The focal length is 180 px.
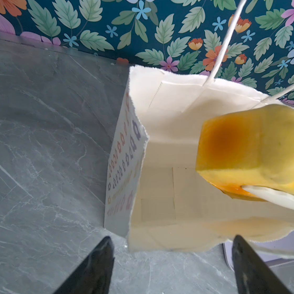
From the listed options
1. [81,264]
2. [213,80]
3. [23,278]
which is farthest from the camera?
[23,278]

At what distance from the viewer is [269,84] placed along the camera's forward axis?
1.912 feet

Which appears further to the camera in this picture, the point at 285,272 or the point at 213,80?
the point at 285,272

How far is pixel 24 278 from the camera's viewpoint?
0.292 metres

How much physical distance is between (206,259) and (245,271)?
1.127 feet

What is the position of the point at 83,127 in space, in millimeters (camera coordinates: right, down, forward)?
(-128, -38, 394)

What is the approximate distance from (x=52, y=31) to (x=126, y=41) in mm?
164

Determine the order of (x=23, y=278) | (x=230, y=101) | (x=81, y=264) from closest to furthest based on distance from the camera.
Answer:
(x=81, y=264), (x=230, y=101), (x=23, y=278)

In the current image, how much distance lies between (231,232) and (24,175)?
34.1cm

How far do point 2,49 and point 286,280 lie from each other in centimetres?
79.8

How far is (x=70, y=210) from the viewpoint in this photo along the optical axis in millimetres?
335

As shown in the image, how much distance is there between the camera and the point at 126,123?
143mm

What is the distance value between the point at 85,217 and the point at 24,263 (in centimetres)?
9.5

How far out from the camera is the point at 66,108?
0.399 meters

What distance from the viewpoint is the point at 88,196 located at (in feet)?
1.147

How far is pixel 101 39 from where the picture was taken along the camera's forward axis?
45.1 cm

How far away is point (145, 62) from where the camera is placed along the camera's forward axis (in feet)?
1.668

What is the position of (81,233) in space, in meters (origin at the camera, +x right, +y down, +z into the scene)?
(-0.109, 0.138, 0.327)

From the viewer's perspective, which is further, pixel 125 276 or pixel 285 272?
pixel 285 272

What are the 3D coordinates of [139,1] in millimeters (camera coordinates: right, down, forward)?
(-13, -284, 374)

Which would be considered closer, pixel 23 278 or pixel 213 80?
pixel 213 80

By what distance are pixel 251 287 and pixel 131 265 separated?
0.999ft

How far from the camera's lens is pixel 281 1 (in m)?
0.354
